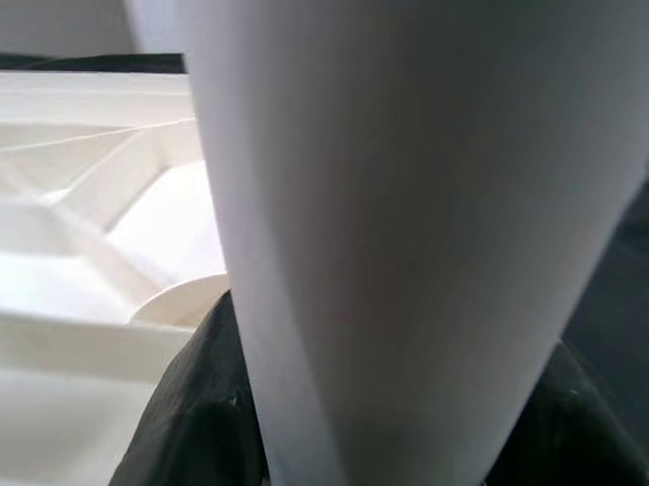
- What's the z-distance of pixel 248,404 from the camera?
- About 60mm.
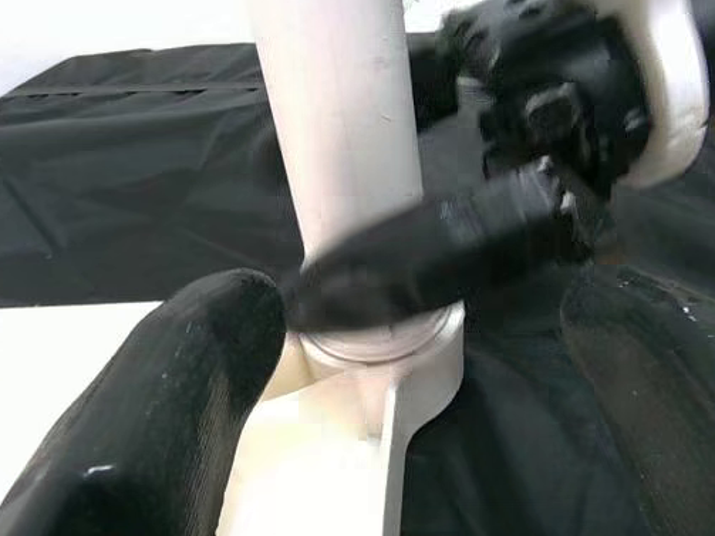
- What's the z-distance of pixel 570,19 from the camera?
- About 143mm.
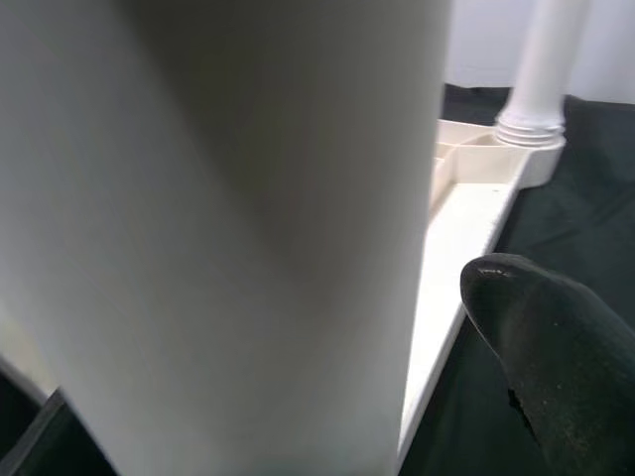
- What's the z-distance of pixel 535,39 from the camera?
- About 380mm.
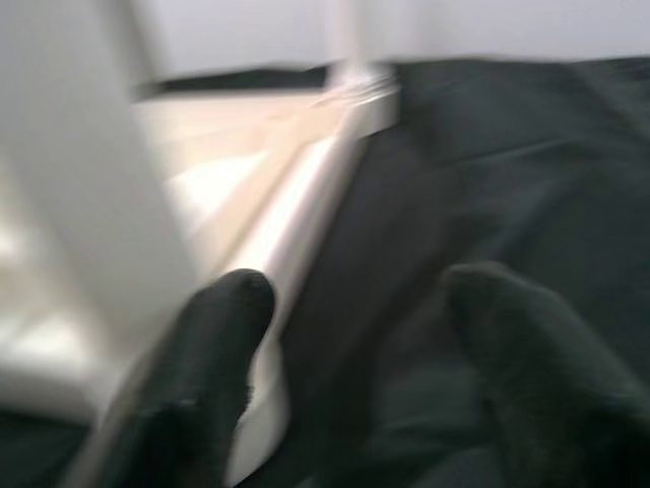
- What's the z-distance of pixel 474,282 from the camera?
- About 90mm.
